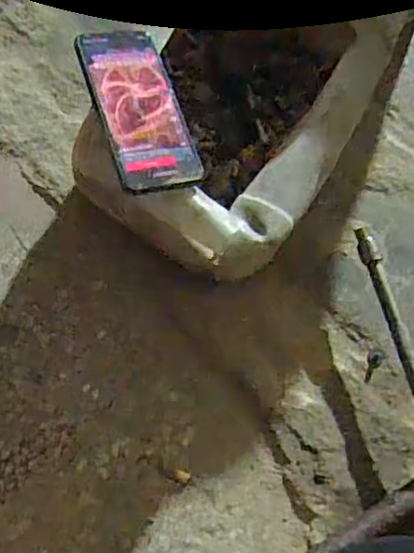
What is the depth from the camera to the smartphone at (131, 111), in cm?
53.4
